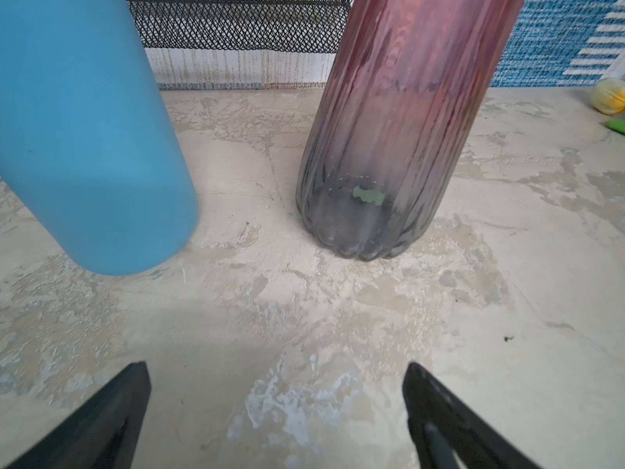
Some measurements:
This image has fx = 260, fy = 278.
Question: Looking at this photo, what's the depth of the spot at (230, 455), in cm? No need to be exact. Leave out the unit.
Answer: 13

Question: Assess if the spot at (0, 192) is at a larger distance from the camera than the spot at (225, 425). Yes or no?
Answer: Yes

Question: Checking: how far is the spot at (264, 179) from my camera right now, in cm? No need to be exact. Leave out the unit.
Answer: 25

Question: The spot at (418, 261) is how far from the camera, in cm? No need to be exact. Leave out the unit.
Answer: 22

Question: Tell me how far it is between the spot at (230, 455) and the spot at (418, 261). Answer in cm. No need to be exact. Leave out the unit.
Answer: 17

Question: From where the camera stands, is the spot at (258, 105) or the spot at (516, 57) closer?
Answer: spot at (258, 105)

